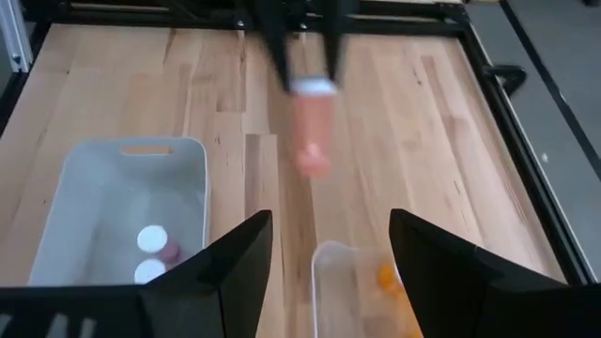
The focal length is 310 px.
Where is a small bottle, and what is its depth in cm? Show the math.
Pixel: (157, 244)
Edge pixels: (154, 253), (165, 232)
Size in the image = sqrt((165 - 154)^2 + (253 - 232)^2) = 24 px
Real size ≈ 2.2 cm
Depth = focal length * real size / size in the image = 310 * 2.2 / 24 = 28.4 cm
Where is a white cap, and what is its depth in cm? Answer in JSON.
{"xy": [151, 268], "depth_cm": 28.1}
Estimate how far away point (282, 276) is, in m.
0.352
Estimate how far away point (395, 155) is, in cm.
44.9
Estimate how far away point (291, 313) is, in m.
0.336
